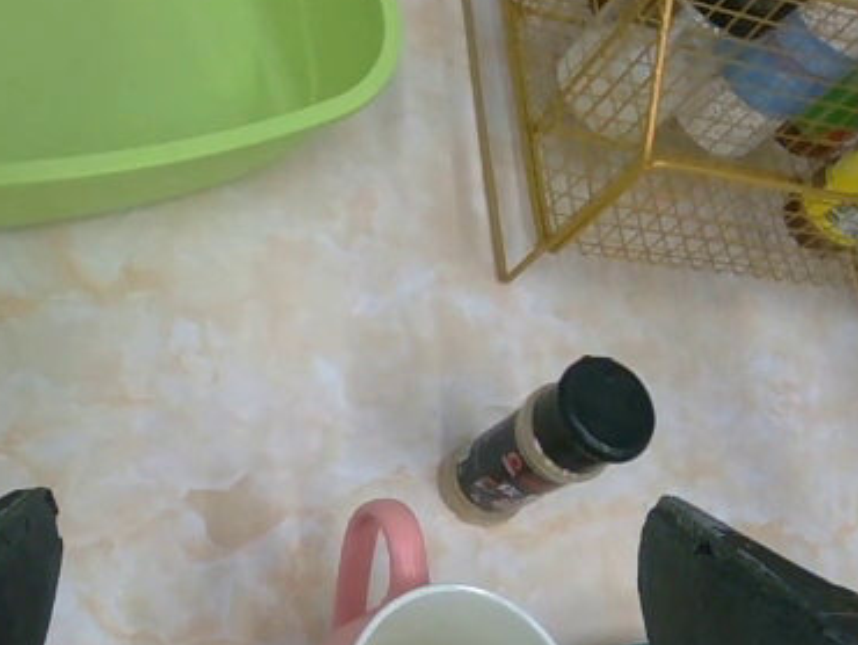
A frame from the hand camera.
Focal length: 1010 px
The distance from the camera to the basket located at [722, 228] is 57 cm.
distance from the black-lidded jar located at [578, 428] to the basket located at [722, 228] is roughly 27 cm
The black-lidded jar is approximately 3 cm in width.
